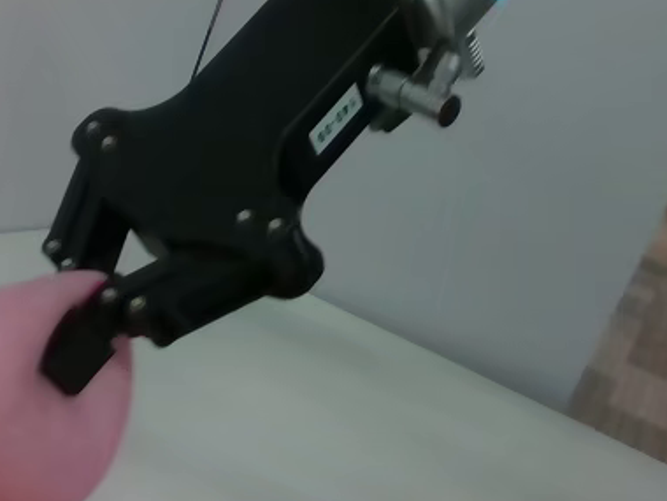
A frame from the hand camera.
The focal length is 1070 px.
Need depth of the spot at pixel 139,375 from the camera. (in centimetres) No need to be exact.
59 cm

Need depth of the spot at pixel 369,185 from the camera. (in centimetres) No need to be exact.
92 cm

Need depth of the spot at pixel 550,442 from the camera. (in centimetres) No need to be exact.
77 cm

